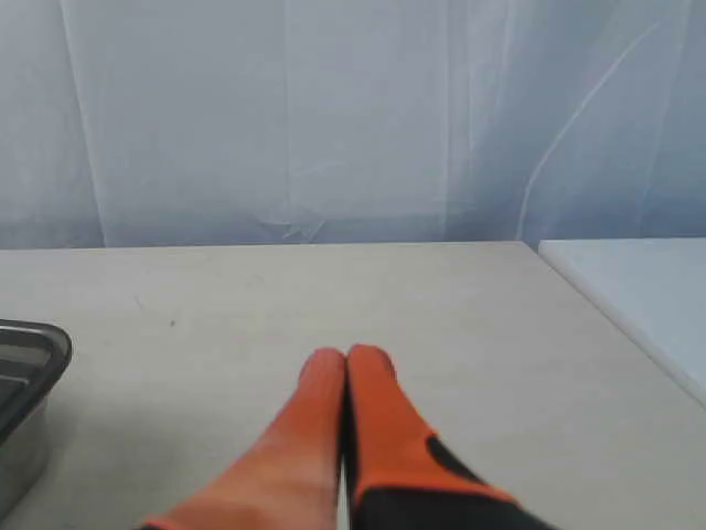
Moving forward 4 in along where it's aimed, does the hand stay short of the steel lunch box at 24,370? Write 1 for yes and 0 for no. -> 1
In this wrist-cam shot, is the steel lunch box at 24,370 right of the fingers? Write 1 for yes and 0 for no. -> 0
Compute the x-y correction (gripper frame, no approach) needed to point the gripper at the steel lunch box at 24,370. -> 7.5 in to the left, then 4.5 in down
